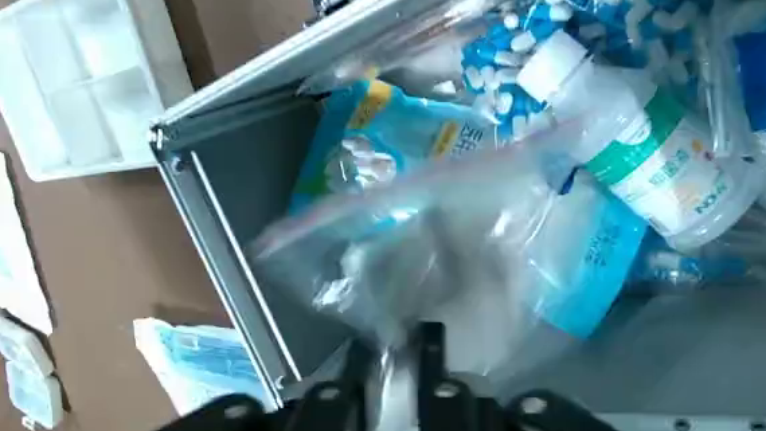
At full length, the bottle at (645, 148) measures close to 0.10 m.
